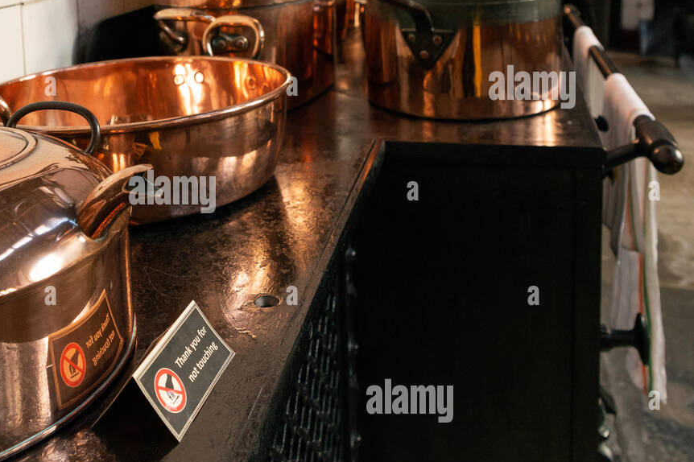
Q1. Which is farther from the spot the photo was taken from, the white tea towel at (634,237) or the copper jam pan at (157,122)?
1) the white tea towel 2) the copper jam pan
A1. 1

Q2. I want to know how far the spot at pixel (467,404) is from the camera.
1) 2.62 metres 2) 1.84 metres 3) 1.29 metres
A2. 2

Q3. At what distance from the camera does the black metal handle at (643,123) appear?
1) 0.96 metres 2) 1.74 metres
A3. 2

